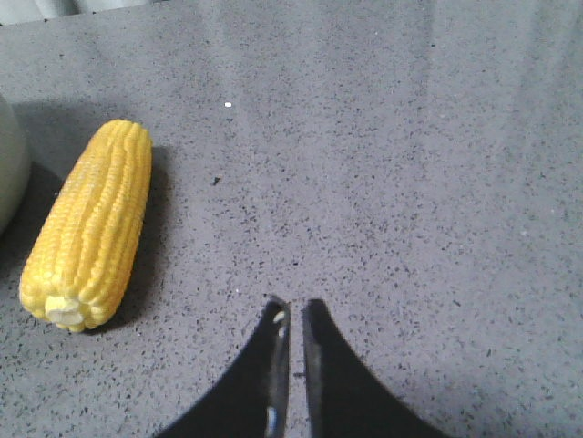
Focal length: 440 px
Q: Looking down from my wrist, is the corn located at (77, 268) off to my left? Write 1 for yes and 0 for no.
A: 1
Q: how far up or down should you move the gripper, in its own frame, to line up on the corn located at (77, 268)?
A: down: 3.2 centimetres
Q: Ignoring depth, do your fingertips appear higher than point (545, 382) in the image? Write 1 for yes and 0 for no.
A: 1
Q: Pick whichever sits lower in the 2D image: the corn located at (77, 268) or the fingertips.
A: the fingertips
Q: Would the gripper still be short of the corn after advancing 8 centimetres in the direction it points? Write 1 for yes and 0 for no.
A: 1
